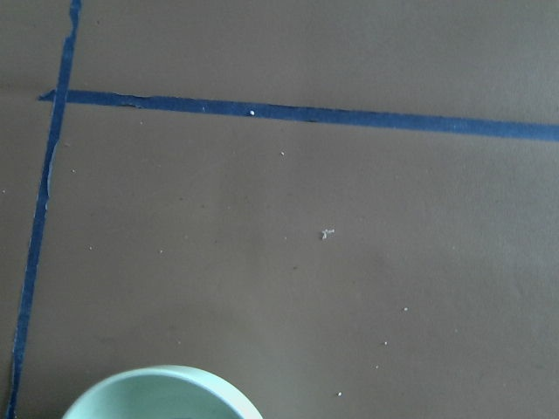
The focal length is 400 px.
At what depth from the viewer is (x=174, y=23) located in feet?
0.938

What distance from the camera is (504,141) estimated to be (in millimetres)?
242

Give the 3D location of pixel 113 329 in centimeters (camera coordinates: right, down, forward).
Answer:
(-11.6, 8.4, 28.0)

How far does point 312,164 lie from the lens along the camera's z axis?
0.262 metres

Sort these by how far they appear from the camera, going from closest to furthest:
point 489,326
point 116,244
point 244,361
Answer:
point 489,326 < point 244,361 < point 116,244

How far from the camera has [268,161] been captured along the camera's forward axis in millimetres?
267

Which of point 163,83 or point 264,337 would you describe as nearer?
point 264,337

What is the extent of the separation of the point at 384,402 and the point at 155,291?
6.43 inches

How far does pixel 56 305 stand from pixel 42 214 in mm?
67

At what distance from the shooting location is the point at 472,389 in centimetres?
23.7

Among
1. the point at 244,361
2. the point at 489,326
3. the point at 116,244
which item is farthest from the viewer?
the point at 116,244

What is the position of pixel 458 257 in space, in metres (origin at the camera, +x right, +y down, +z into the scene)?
(0.107, 0.029, 0.243)

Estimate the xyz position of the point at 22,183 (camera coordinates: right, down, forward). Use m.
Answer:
(-0.192, -0.018, 0.300)

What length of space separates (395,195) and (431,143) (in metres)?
0.039

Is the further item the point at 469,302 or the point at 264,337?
the point at 264,337

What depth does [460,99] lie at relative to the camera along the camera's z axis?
0.814 feet

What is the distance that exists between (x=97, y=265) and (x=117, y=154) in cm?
8.0

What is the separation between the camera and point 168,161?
11.02 inches

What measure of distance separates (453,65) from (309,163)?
107 mm

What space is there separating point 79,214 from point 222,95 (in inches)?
5.26

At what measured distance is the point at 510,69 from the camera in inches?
9.61

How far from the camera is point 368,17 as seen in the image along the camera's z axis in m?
0.261

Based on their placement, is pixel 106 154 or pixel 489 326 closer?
pixel 489 326
